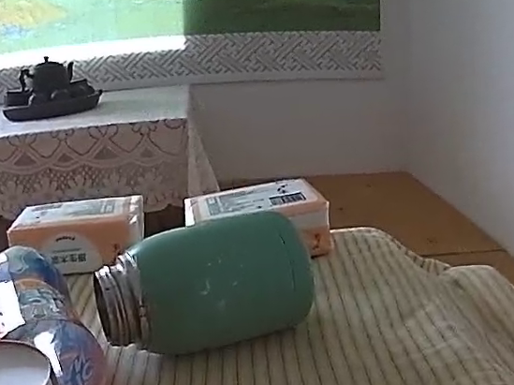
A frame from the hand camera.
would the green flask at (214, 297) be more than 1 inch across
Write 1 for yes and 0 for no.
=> 1
